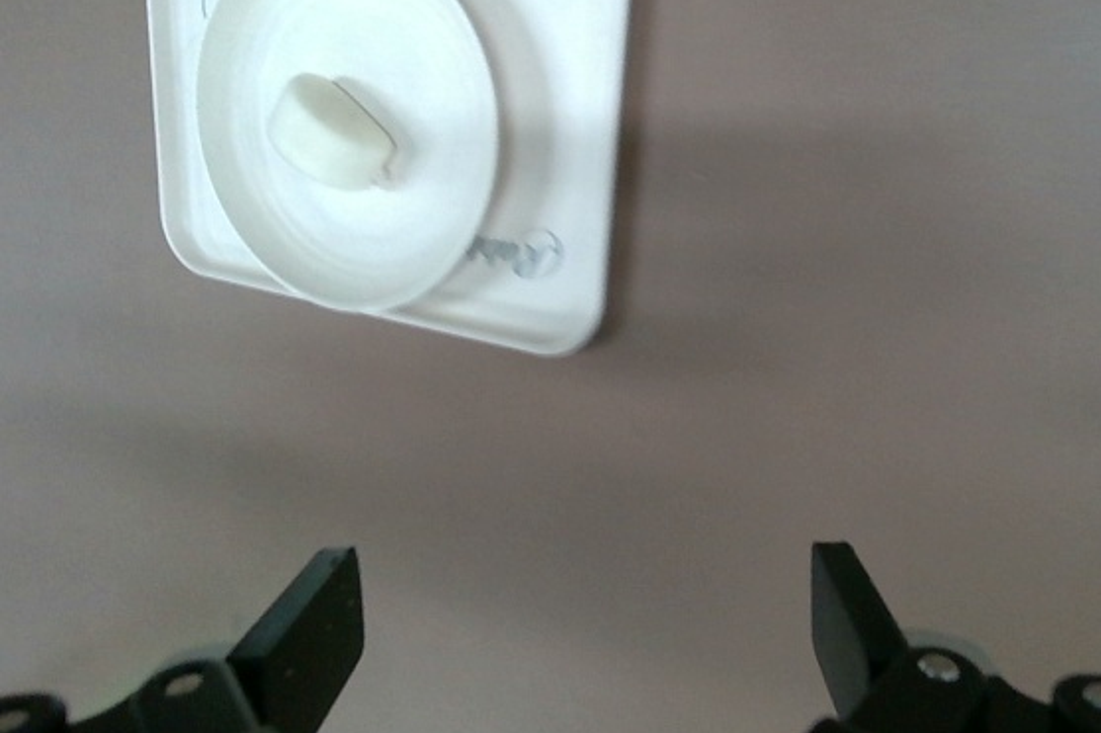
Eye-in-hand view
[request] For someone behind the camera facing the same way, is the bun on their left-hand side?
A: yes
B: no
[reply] A
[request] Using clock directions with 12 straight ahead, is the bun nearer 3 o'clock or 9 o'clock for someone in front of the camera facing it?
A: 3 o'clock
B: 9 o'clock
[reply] A
